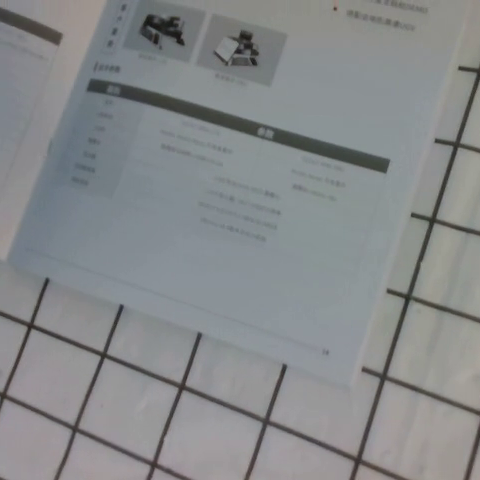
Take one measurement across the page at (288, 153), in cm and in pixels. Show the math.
Real size: about 20.5 cm
Edge pixels: (77, 83), (411, 194)
Size in pixels = sqrt((411 - 77)^2 + (194 - 83)^2) = 352 px
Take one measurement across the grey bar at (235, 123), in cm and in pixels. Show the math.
Real size: about 18.0 cm
Edge pixels: (89, 82), (388, 166)
Size in pixels = sqrt((388 - 89)^2 + (166 - 82)^2) = 311 px
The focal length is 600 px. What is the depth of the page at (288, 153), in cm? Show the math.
Distance = focal length * real size / size in pixels = 600 * 20.5 / 352 = 34.9 cm
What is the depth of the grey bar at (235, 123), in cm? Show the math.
Distance = focal length * real size / size in pixels = 600 * 18.0 / 311 = 34.7 cm
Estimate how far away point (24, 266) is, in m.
0.35
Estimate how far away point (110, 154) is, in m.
0.34
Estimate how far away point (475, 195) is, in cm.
31.2
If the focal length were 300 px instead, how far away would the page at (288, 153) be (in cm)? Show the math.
Distance = focal length * real size / size in pixels = 300 * 20.5 / 352 = 17.5 cm
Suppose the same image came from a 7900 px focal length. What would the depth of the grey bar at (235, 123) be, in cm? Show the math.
Distance = focal length * real size / size in pixels = 7900 * 18.0 / 311 = 457.2 cm
